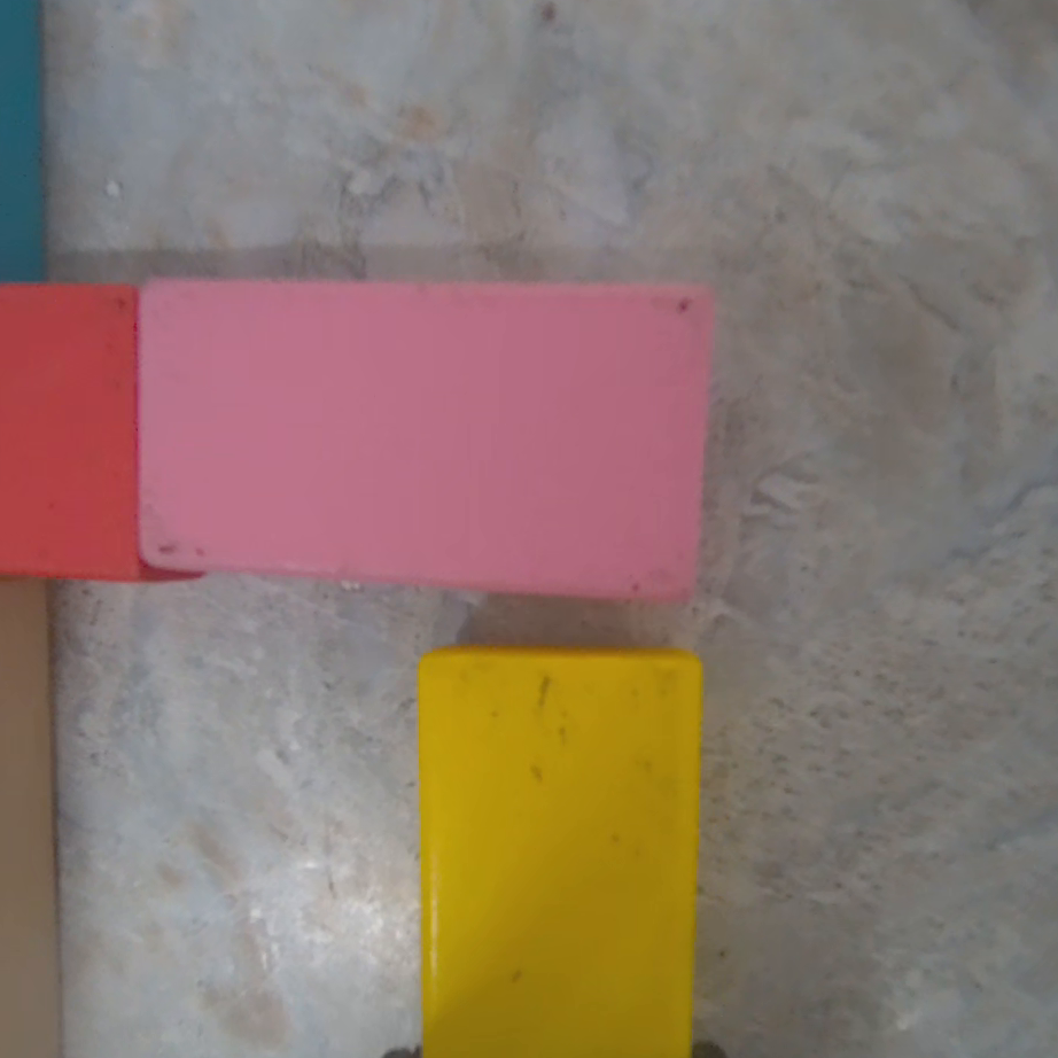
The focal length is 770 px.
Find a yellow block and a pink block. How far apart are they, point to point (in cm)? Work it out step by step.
Yellow block: at (560, 738), depth ≈ 7.9 cm
Pink block: at (384, 433), depth ≈ 8.0 cm
Difference across the image ≈ 3.5 cm
Depth difference = 8.0 - 7.9 = 0.1 cm
Straight-line distance = √(difference across the image² + depth difference²) = √(3.5² + 0.1²) = 3.5 cm
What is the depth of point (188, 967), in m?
0.107
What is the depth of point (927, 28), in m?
0.082
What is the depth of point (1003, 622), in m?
0.087
